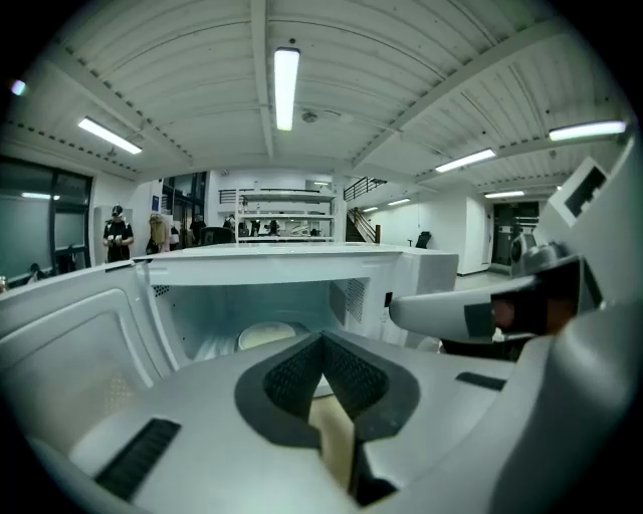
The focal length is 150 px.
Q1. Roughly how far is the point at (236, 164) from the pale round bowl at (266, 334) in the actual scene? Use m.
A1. 3.86 m

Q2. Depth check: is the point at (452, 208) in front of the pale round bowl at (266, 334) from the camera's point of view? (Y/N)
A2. N

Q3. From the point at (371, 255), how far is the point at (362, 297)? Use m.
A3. 0.07 m

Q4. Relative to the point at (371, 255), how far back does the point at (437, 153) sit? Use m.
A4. 2.25 m

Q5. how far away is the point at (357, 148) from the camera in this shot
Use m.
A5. 2.77 m

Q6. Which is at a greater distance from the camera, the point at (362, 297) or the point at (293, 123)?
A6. the point at (293, 123)

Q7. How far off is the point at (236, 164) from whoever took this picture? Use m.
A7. 2.83 m

